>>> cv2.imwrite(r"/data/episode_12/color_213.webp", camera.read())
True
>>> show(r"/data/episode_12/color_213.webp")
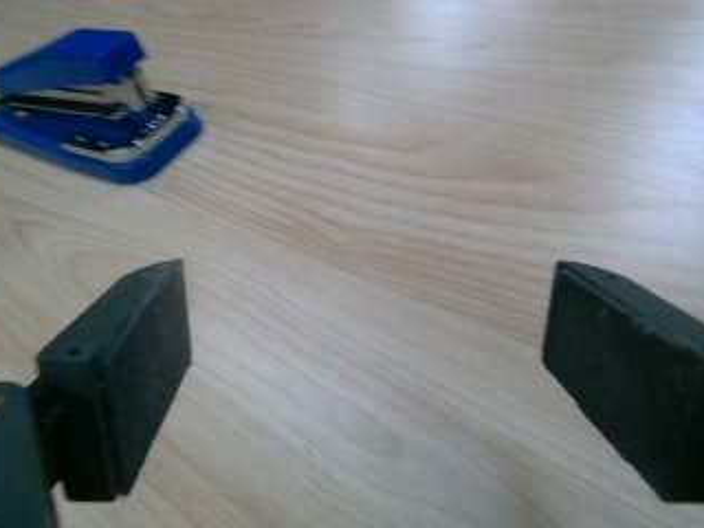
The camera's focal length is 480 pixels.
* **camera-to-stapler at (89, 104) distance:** 23.1 cm
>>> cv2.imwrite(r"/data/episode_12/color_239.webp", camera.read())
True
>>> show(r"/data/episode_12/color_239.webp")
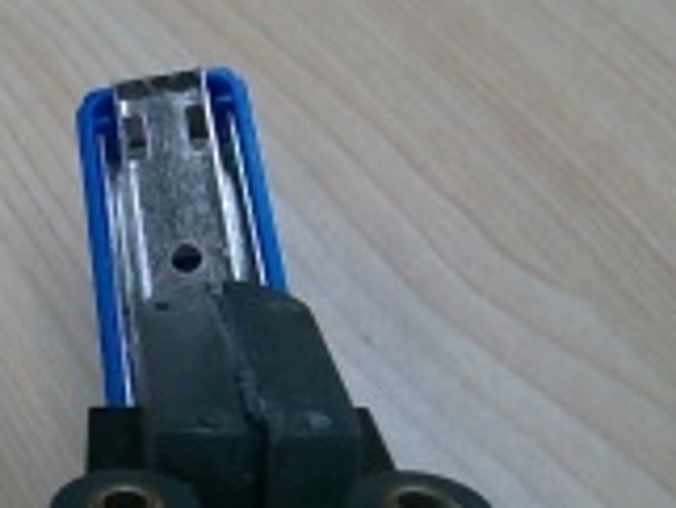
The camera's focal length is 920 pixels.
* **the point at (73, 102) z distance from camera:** 20.4 cm
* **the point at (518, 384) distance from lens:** 16.3 cm
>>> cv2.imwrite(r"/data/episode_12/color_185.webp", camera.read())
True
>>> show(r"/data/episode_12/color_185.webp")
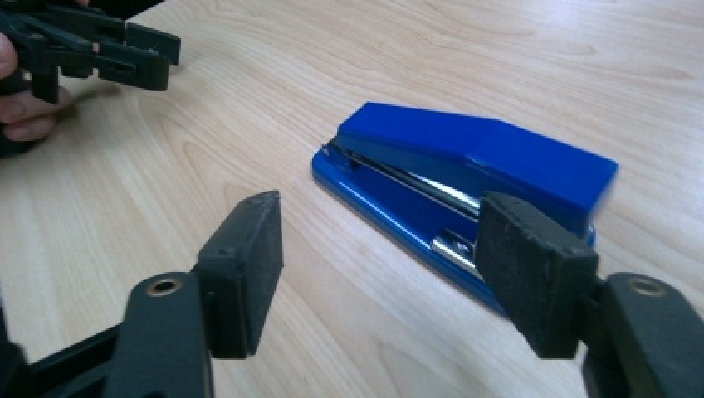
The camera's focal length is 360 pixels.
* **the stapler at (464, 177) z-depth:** 12.8 cm
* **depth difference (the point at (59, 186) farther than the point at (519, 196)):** 13.0 cm
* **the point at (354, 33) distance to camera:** 29.2 cm
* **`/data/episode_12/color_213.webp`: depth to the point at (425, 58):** 27.5 cm
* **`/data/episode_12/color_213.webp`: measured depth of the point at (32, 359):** 16.1 cm
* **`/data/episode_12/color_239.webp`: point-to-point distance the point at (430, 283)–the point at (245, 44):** 7.8 cm
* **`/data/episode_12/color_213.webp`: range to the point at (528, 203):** 18.6 cm
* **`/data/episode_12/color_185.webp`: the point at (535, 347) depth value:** 7.5 cm
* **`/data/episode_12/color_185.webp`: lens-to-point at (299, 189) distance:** 20.0 cm
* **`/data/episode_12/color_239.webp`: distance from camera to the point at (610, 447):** 15.7 cm
